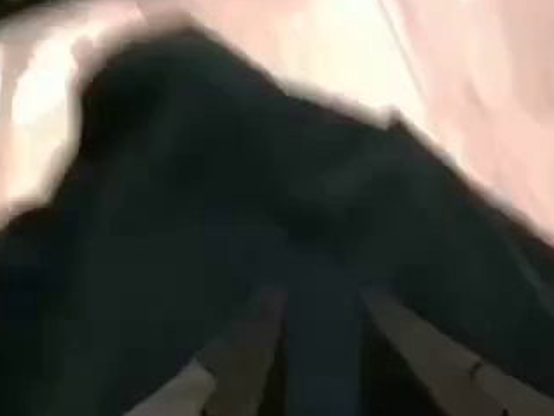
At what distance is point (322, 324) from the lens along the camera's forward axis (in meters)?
0.225

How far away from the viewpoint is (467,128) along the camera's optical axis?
289mm

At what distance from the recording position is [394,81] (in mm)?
327

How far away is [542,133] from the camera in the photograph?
272mm

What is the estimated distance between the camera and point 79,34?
1.588 feet

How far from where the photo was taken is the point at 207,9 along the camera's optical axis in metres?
0.445

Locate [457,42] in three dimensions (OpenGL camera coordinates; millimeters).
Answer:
(105, 96, -334)

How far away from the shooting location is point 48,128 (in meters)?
0.402

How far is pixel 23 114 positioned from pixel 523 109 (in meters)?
0.346

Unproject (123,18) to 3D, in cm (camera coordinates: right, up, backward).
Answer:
(-13.1, 16.1, -47.9)

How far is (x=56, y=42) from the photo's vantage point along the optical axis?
1.598 ft

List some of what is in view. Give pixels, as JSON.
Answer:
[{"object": "dark cloth", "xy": [317, 359]}]
